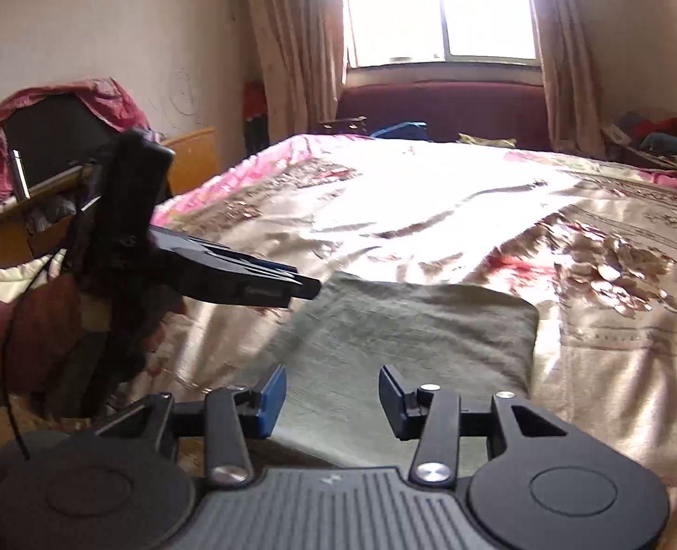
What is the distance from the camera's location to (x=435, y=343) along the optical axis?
0.290 meters

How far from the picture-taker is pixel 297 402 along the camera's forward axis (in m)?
0.250

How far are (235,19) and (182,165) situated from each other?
161.0 centimetres

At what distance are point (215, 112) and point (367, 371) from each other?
237.2cm

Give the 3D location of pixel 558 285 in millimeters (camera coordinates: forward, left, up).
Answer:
(347, -258, -9)

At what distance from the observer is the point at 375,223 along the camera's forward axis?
0.557 m

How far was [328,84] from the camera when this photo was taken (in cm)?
207.7

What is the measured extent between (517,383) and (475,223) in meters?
0.351

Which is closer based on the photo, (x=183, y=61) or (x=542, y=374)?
(x=542, y=374)

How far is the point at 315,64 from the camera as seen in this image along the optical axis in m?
2.055

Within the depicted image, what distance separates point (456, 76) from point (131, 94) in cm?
198.2

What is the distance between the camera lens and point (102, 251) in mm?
167

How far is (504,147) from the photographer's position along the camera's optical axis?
165.2 centimetres

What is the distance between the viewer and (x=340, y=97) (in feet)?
7.111

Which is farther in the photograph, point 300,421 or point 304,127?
point 304,127

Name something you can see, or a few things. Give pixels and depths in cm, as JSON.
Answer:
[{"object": "pants", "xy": [410, 331], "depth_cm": 30.7}]

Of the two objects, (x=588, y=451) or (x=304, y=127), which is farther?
(x=304, y=127)

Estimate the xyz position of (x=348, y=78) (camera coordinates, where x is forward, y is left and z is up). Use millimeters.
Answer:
(2191, -80, 1403)
